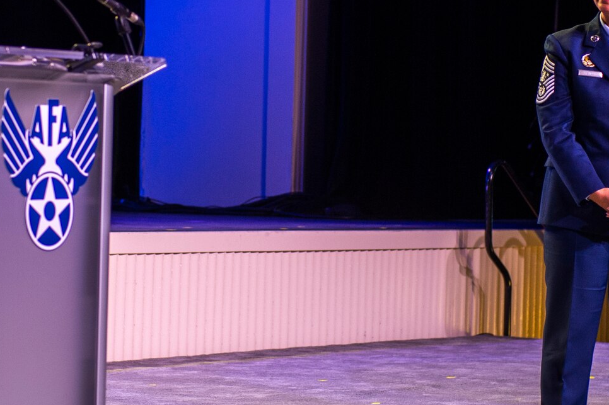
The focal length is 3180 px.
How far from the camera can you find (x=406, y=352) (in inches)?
513

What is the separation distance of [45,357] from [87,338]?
13cm

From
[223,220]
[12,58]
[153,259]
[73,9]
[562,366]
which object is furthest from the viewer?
[73,9]

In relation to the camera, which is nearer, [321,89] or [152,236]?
[152,236]

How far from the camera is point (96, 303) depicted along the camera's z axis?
501 cm

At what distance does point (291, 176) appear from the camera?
18.6m

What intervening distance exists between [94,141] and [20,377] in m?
0.41

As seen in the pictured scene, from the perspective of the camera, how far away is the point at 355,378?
11.2 m

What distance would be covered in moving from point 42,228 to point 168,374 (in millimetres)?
6290

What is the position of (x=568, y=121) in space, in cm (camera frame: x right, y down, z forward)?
(61, -19, 738)

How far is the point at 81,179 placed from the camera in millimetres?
4935

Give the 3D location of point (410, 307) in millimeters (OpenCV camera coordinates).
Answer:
(471, 470, 14210)

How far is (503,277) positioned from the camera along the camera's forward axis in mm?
14987

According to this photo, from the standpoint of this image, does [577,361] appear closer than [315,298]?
Yes

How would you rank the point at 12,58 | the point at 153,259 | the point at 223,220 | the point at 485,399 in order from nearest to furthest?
1. the point at 12,58
2. the point at 485,399
3. the point at 153,259
4. the point at 223,220

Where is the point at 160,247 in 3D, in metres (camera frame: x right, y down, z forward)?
(-0.54, 0.17, 12.01)

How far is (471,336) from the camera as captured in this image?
14.6 metres

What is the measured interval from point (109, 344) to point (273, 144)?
7.05 metres

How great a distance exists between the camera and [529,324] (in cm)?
1508

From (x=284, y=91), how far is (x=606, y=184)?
11.5 meters

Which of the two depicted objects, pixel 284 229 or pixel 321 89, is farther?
pixel 321 89

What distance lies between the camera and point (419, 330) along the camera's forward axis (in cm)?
1430

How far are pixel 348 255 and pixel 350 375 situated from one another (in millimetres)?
2290
